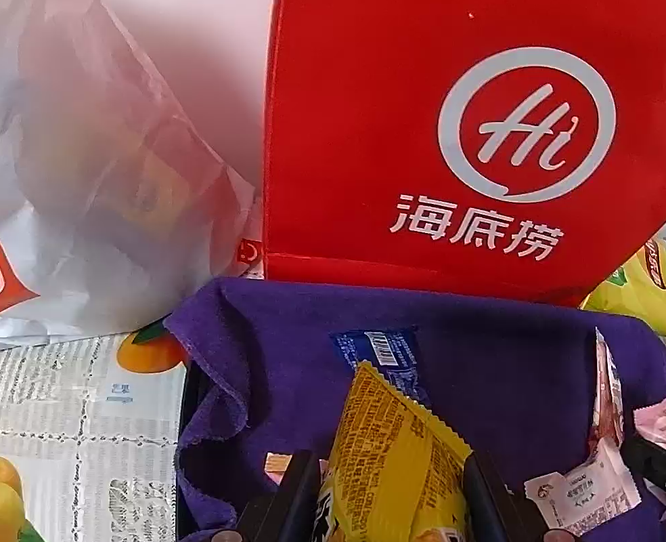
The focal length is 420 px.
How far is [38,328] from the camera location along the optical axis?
0.204 metres

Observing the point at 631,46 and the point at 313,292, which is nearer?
the point at 631,46

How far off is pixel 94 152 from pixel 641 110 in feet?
0.776

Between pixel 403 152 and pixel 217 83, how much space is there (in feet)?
0.518

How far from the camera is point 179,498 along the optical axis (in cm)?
15.9

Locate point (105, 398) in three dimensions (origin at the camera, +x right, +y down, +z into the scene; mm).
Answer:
(-140, 68, 215)

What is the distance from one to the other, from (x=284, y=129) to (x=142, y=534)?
20.9cm

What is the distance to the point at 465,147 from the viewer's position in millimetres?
175

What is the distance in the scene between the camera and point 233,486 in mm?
184

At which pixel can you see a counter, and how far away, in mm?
(47, 414), 203 mm

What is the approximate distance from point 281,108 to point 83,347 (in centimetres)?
19.3

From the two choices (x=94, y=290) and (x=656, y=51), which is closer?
(x=656, y=51)

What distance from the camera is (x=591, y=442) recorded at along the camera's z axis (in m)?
0.219

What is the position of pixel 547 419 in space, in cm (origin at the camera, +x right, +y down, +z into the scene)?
(14.2, 9.5, 23.7)

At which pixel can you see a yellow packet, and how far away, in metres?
(392, 495), 0.083 metres

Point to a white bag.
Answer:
(13,156)

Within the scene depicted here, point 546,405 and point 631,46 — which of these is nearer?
point 631,46

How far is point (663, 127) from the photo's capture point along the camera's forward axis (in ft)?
0.475

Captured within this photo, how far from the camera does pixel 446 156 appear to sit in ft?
0.593

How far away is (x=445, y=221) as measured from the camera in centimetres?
21.2
